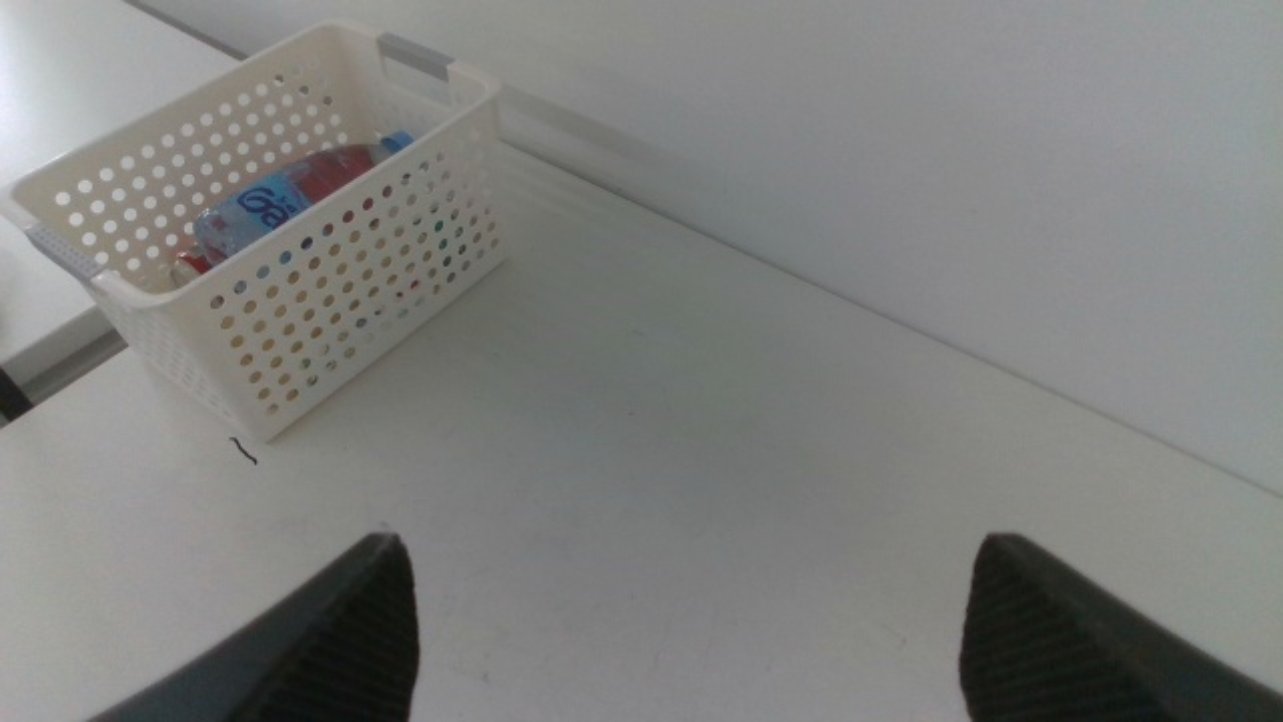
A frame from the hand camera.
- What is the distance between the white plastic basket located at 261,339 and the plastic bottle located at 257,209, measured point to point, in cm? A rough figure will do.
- 10 cm.
